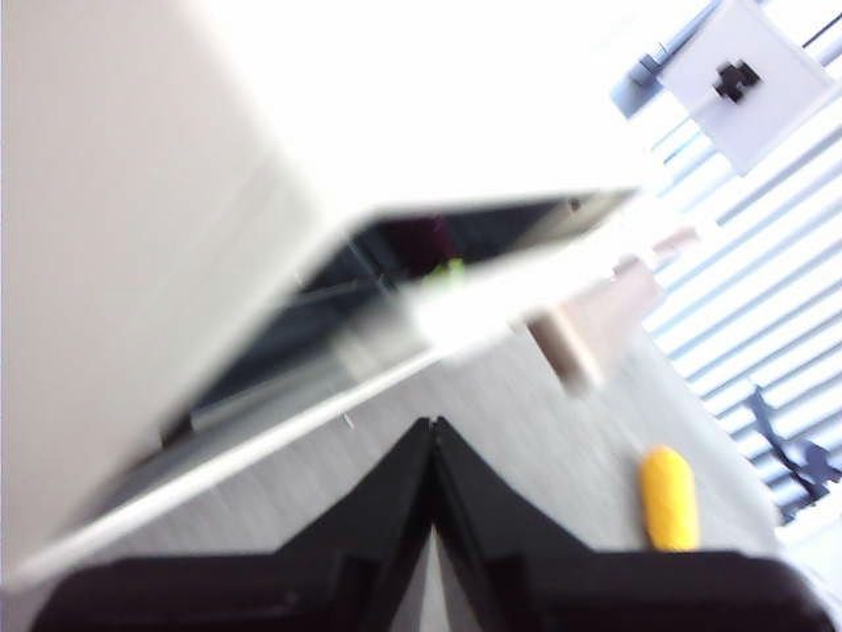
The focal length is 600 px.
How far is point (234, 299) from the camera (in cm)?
10.5
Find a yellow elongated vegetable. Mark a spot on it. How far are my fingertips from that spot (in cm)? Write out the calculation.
Where the fingertips would meet: pixel (435, 460), depth ≈ 12.3 cm
Yellow elongated vegetable: pixel (667, 490), depth ≈ 54.2 cm
Ahead = object depth - fingertip depth = 54.2 - 12.3 = 41.9 cm
Right of the fingertips ≈ 21.3 cm
Down from the fingertips ≈ 12.7 cm
Straight-line distance = √(ahead² + right² + down²) = √(41.9² + 21.3² + 12.7²) = 48.7 cm
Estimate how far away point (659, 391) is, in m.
0.797
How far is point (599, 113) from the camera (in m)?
0.304
